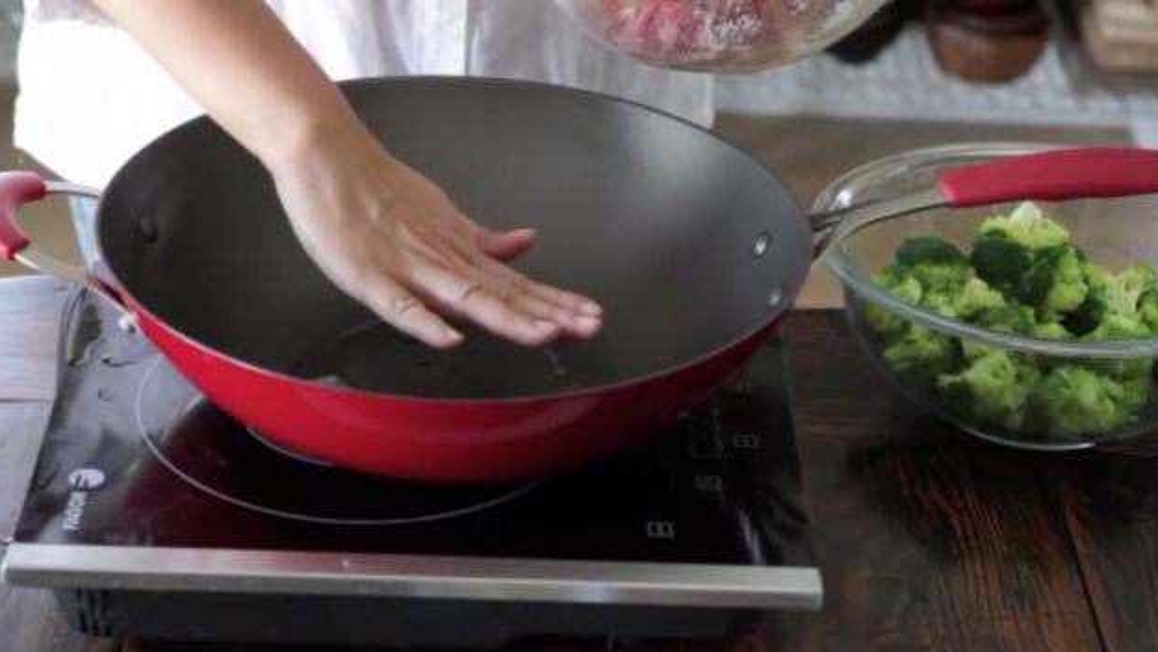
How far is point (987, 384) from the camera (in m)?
1.049
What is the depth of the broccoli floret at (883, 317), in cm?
109.8
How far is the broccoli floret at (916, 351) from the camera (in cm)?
107.0
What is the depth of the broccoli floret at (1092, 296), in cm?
109.1
